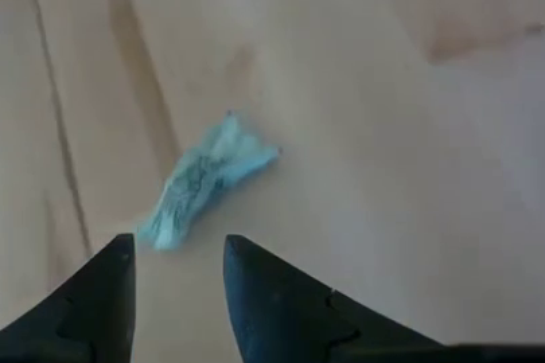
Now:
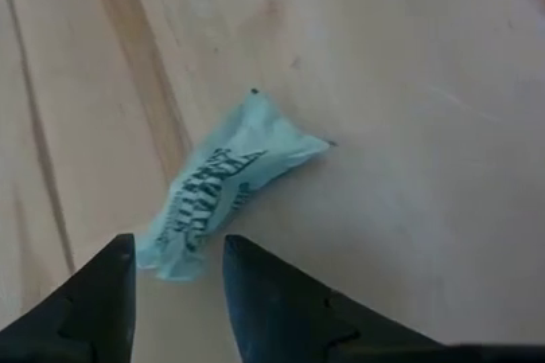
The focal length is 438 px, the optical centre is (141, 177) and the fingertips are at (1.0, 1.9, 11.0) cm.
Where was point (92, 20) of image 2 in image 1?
[109, 62]
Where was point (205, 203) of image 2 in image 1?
[189, 194]
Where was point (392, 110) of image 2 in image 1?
[327, 130]
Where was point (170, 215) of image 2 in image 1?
[163, 204]
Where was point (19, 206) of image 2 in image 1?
[47, 202]
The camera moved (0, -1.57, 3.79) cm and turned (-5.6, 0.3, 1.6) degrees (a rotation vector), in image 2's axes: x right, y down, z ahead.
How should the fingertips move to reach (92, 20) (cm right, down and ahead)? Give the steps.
In image 1: (109, 62)
Lens distortion: small
With the camera's turn undone = (109, 62) rotated by (5.6, -0.3, -1.6) degrees = (102, 16)
Shift in x = 102 - 92 = 10 px
Pixels from centre = 102 - 141 = -39 px
Depth = (focal length × move right - pixels from centre × move ahead) / shift = (438 × 0 - (-39) × 3.79) / 10 = (0 - (-147.81)) / 10 = 147.81 / 10 = 14.8 cm
Right of the camera = (x - centre x) × depth / focal length = (92 - 141) × 14.8 / 438 = -1.7 cm
Down from the camera = (y - centre y) × depth / focal length = (20 - 177) × 14.8 / 438 = -5.3 cm
From the fingertips = (right, down, depth) - fingertips = (-1.7, -5.3, 14.8) - (1.0, 1.9, 11.0) = (-2.7, -7.2, 3.8) cm
Would the fingertips close on that exact spot? no
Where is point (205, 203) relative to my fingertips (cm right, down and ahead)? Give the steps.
In image 1: (189, 194)
Lens distortion: small
With the camera's turn undone = (189, 194) rotated by (5.6, -0.3, -1.6) degrees = (187, 150)
Shift in y = 150 - 203 = -53 px
Pixels from centre = 150 - 177 = -27 px
Depth = (focal length × move down - pixels from centre × move ahead) / shift = (438 × (-1.57) - (-27) × 3.79) / (-53) = (-687.66 - (-102.33)) / (-53) = -585.33 / (-53) = 11.0 cm
Right of the camera = (x - centre x) × depth / focal length = (205 - 141) × 11.0 / 438 = 1.6 cm
Down from the camera = (y - centre y) × depth / focal length = (203 - 177) × 11.0 / 438 = 0.7 cm
From the fingertips = (right, down, depth) - fingertips = (1.6, 0.7, 11.0) - (1.0, 1.9, 11.0) = (0.6, -1.2, 0.0) cm
Would the fingertips close on that exact spot? maybe
